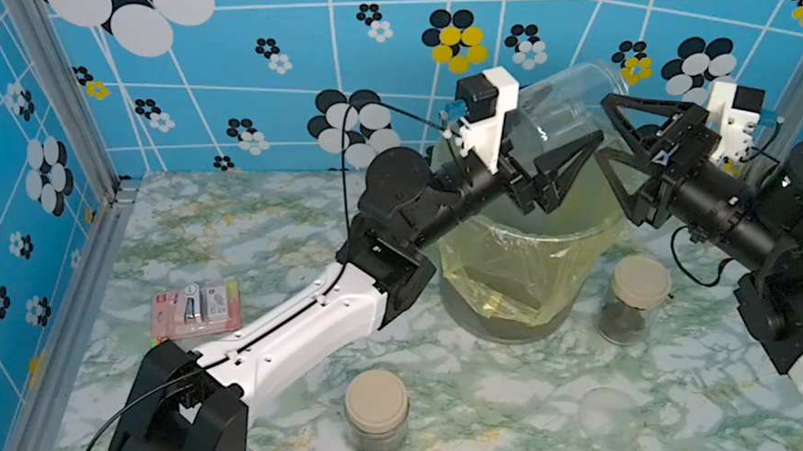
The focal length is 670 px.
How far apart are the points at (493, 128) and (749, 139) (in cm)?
24.4
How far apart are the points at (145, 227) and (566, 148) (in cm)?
81.6
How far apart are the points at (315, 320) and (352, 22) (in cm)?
61.7
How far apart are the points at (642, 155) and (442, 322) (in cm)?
53.5
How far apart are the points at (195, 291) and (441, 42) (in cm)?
54.9
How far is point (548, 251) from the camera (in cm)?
79.2
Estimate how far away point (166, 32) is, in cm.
103.3
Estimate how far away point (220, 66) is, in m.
1.08
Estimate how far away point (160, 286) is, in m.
1.08
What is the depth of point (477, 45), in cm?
106.3
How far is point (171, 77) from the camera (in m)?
1.09
